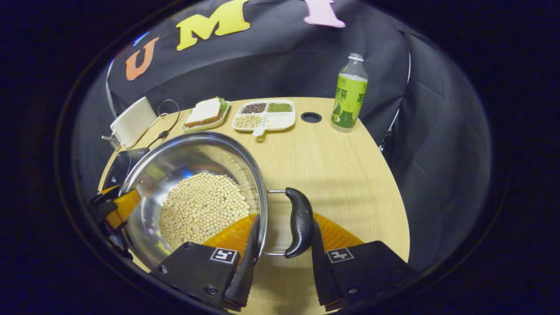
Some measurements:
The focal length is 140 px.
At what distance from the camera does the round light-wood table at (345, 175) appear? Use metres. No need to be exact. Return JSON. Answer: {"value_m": 0.23}
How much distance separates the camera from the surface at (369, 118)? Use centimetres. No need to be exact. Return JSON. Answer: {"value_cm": 61}
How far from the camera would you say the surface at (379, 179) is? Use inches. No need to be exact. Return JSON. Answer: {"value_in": 9}
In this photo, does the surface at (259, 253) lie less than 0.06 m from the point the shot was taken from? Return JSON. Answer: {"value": false}
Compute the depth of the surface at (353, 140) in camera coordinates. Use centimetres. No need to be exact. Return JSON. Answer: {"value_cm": 30}
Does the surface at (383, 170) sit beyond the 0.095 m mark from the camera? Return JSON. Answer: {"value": true}
